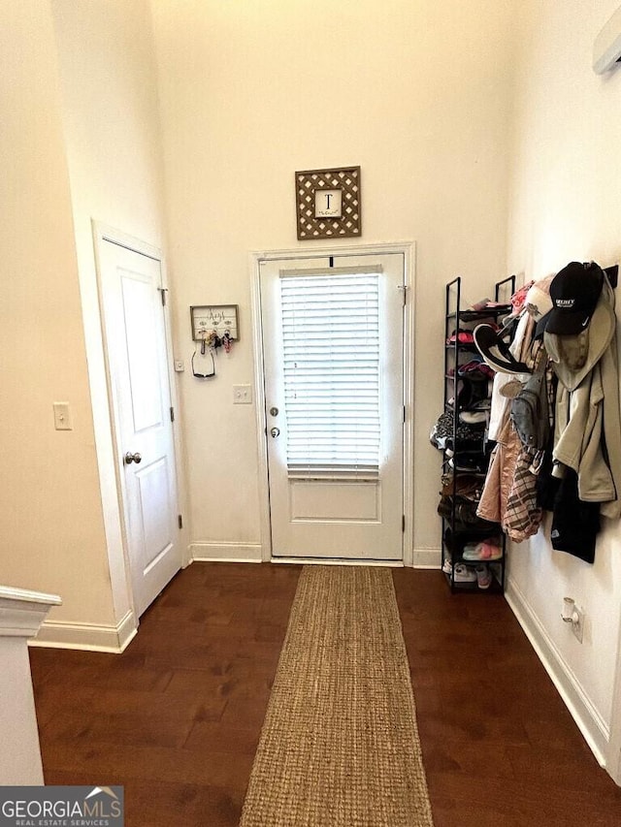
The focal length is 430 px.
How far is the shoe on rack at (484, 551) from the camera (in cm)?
255.5
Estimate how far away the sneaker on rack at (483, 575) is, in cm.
262.7
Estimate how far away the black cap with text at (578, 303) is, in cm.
147.0
